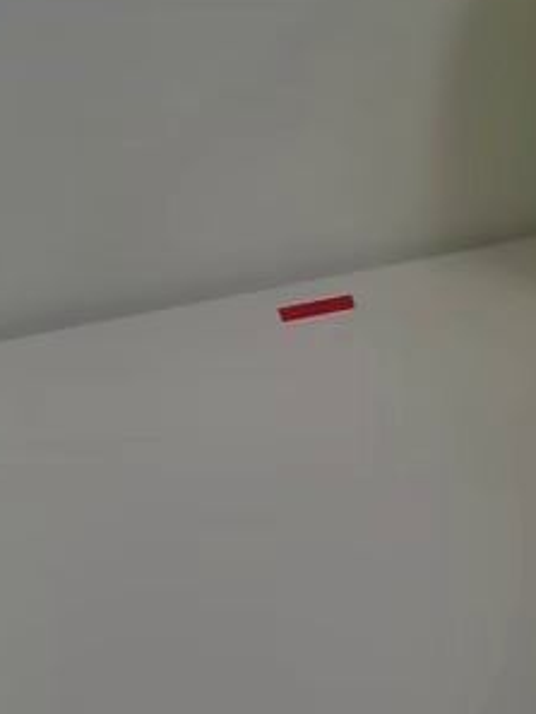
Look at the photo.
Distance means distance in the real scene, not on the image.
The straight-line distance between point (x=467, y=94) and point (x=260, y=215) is 0.14 m.
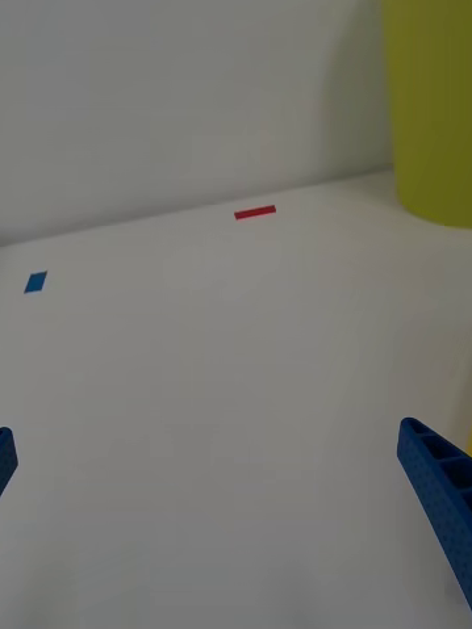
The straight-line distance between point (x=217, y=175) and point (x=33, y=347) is 0.29 m.
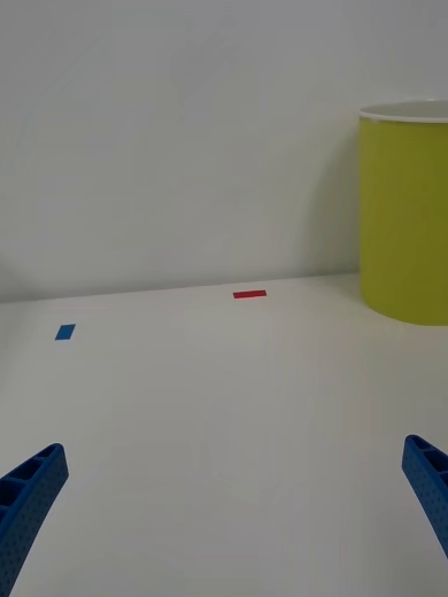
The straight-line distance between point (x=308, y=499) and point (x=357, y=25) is 0.52 m.
